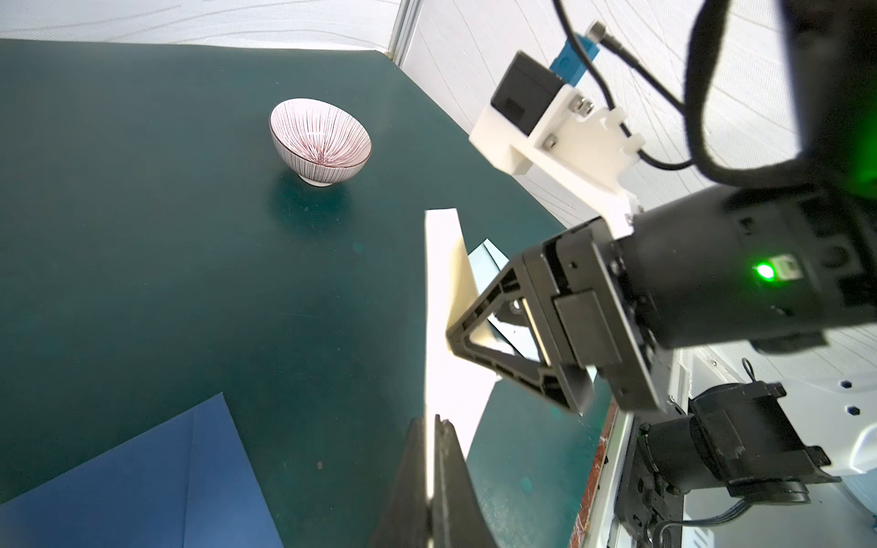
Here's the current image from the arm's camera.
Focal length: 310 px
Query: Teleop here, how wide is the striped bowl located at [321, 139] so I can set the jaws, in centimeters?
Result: 11.3 centimeters
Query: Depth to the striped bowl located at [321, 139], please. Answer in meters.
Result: 0.395 meters
